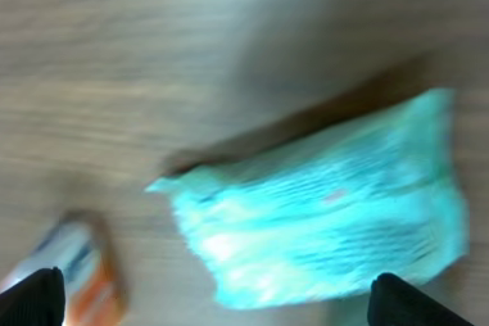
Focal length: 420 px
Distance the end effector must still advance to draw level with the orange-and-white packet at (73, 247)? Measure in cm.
11.0 centimetres.
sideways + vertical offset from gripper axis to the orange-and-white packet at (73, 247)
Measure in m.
Left 0.080 metres, then down 0.076 metres.
